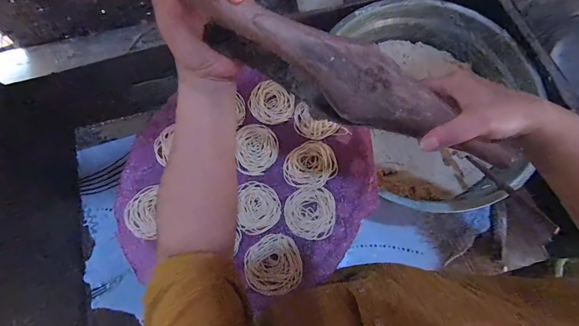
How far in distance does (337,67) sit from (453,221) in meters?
0.505

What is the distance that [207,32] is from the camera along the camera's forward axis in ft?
0.947

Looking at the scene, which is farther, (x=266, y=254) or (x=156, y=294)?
(x=266, y=254)

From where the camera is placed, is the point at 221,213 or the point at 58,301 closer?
the point at 221,213

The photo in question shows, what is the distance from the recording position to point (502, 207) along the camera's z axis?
1.999ft

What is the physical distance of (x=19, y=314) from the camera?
46.0 cm

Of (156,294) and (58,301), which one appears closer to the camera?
(156,294)

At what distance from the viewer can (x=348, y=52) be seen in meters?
0.256

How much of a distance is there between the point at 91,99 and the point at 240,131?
0.393 m

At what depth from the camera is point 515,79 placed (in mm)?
582

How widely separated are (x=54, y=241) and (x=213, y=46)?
20.07 inches

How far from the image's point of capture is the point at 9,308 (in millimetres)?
446

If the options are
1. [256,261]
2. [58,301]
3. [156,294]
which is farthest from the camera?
[58,301]

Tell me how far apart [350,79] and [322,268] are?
254 mm

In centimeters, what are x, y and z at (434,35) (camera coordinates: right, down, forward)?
(30.4, -26.7, 64.0)

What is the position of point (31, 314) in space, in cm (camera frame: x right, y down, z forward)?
(-40.5, 23.7, 47.9)

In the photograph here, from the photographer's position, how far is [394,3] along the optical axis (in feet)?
1.985

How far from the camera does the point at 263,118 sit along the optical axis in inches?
18.76

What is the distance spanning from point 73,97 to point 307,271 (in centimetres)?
57.7

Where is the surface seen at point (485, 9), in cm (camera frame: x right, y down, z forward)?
(38.7, -30.3, 60.3)

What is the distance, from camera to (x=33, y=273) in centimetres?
50.2

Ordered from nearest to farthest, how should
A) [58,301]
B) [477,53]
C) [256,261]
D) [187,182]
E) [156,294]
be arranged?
1. [156,294]
2. [187,182]
3. [256,261]
4. [58,301]
5. [477,53]

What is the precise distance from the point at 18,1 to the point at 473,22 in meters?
0.873
